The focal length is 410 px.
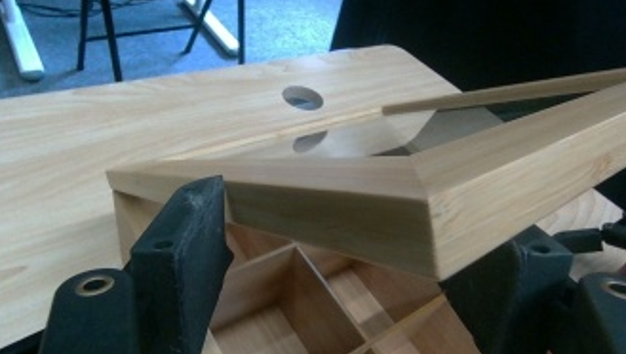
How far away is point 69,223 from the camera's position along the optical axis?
296 mm

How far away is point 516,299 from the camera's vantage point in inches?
2.87

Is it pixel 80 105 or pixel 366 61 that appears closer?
pixel 80 105

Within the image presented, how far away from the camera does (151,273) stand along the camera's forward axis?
69mm

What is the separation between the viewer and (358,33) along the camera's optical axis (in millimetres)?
1534

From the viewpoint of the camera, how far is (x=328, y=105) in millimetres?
494

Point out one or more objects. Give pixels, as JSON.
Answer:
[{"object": "lid", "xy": [461, 177]}]

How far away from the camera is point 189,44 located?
1.61 metres

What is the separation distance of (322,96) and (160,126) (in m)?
0.20

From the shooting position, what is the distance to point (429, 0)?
1450 mm

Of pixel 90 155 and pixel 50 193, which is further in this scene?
pixel 90 155

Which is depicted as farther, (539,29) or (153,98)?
(539,29)

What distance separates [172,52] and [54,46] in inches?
16.30

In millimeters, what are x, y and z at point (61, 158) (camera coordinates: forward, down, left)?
(339, -15, 213)

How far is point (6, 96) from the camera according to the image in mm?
1230

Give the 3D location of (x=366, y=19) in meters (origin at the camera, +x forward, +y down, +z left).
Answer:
(1.490, -0.552, -0.185)

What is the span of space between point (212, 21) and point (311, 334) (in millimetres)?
1721

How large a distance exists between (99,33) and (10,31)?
283 mm
